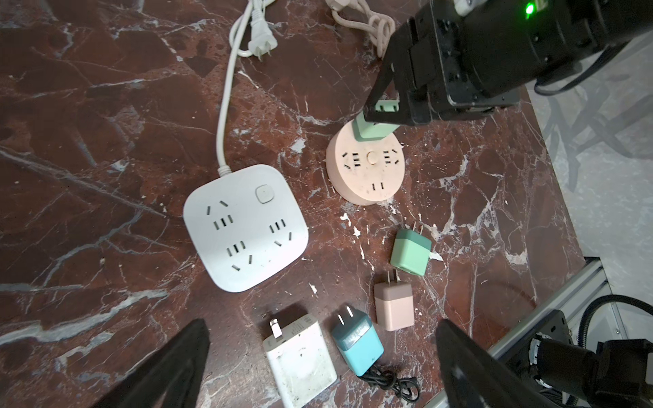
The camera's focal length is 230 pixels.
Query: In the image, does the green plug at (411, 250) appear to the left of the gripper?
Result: no
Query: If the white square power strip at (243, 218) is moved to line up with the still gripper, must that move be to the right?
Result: yes
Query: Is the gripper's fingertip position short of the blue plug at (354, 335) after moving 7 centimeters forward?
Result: yes
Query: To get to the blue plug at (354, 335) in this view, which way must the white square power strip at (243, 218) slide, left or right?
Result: right
